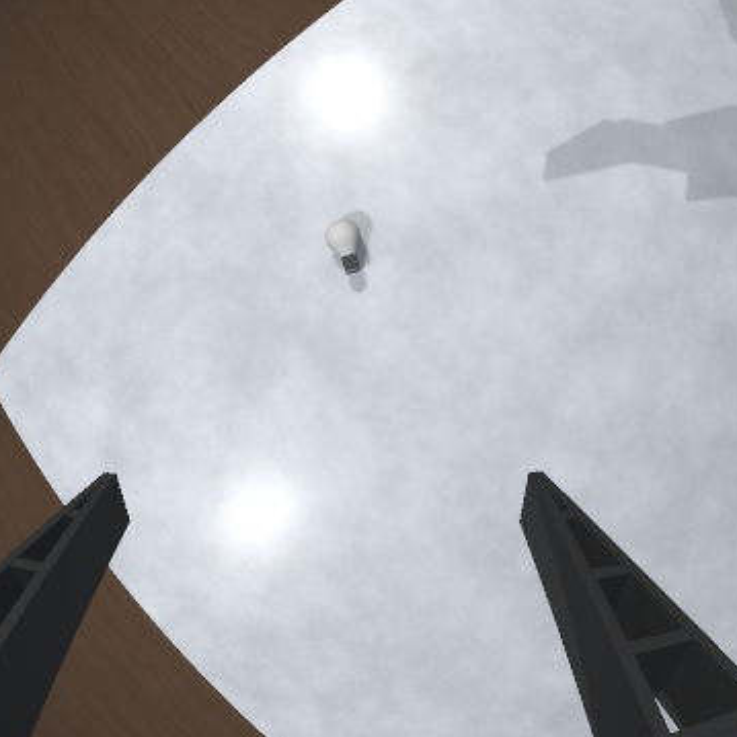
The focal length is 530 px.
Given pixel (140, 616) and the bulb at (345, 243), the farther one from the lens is pixel (140, 616).
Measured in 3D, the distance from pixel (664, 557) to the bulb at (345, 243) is 34.4 cm.
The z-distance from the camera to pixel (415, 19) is 35.8 cm.
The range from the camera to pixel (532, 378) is 36.2 cm.
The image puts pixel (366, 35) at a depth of 36.5 cm.
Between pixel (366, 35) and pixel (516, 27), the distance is 12.2 cm.
